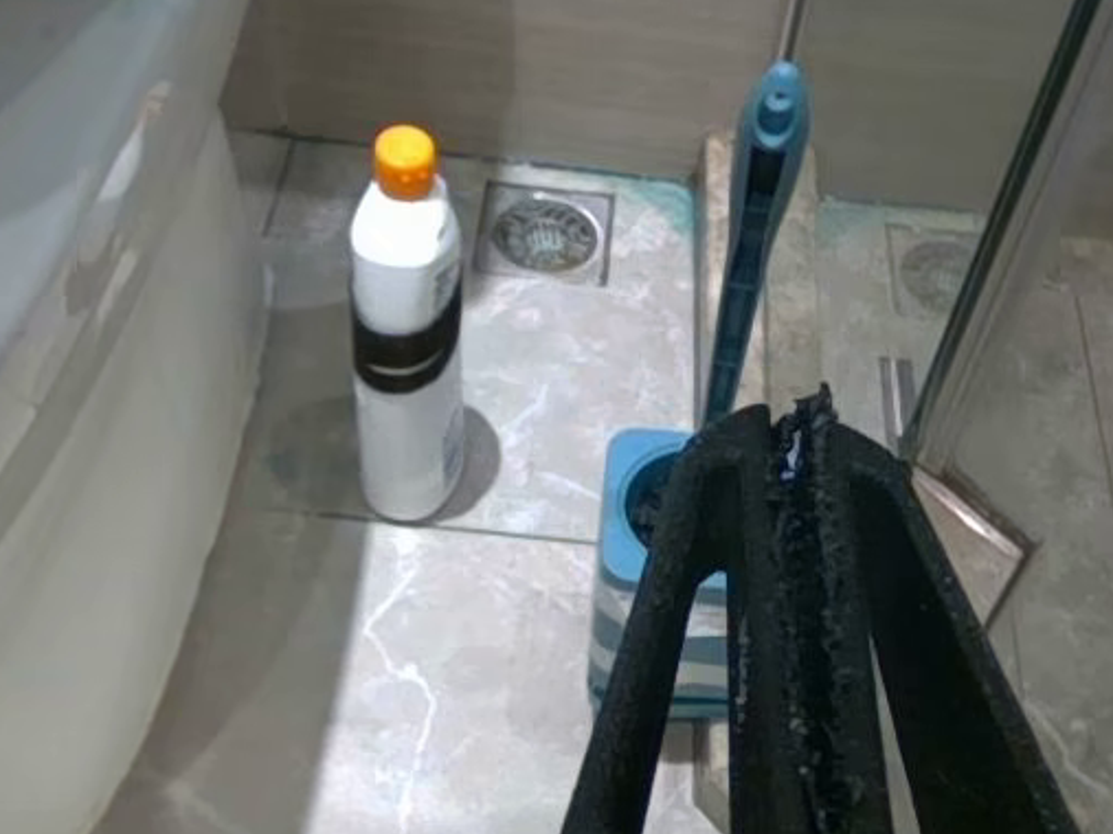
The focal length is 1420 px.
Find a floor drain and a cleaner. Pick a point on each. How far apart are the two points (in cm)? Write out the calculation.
Floor drain: at (545, 231), depth ≈ 106.9 cm
Cleaner: at (400, 235), depth ≈ 74.6 cm
Offset in the image plane ≈ 8.8 cm
Depth offset = 106.9 - 74.6 = 32.3 cm
Distance = √(offset in the image plane² + depth offset²) = √(8.8² + 32.3²) = 33.5 cm
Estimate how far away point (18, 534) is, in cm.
58.2
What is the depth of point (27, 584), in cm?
62.3
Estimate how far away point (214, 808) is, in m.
0.79
